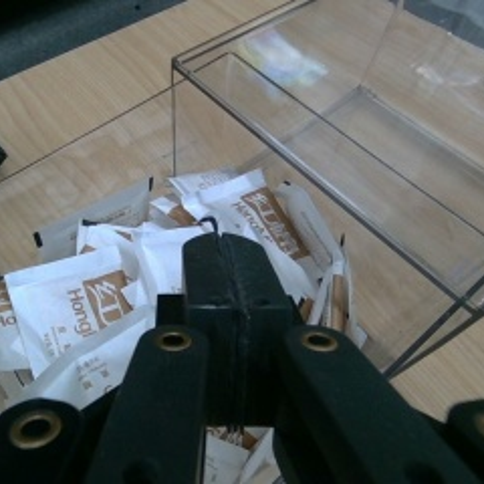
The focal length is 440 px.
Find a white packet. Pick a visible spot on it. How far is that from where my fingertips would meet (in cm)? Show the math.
Where the fingertips would meet: pixel (215, 267), depth ≈ 11.2 cm
White packet: pixel (67, 297), depth ≈ 18.3 cm
Forward = object depth - fingertip depth = 18.3 - 11.2 = 7.1 cm
Right of the fingertips ≈ -5.6 cm
Down from the fingertips ≈ 1.7 cm
Total distance = √(forward² + right² + down²) = √(7.1² + (-5.6)² + 1.7²) = 9.2 cm
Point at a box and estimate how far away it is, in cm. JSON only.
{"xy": [420, 111], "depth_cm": 32.2}
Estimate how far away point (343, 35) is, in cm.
27.5
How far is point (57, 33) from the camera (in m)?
1.269
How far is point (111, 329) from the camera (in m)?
0.164
